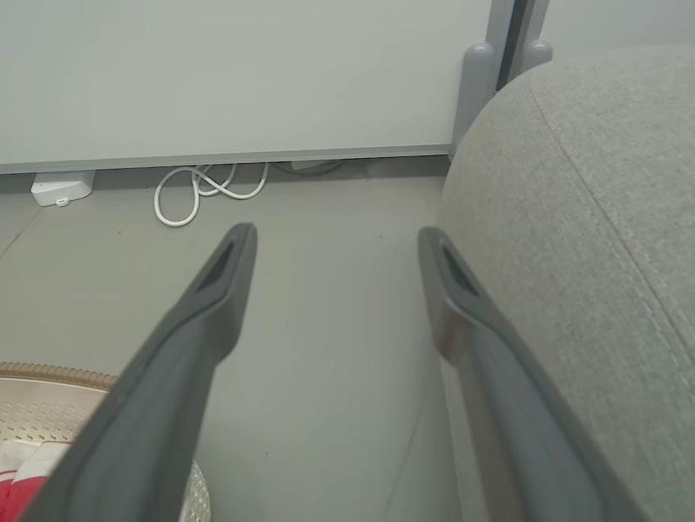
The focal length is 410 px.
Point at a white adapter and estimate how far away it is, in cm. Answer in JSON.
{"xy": [60, 187], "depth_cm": 72.8}
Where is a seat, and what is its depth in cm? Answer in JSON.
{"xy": [689, 211], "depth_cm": 15.7}
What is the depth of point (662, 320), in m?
0.138
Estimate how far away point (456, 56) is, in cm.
57.1
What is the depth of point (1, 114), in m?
0.633
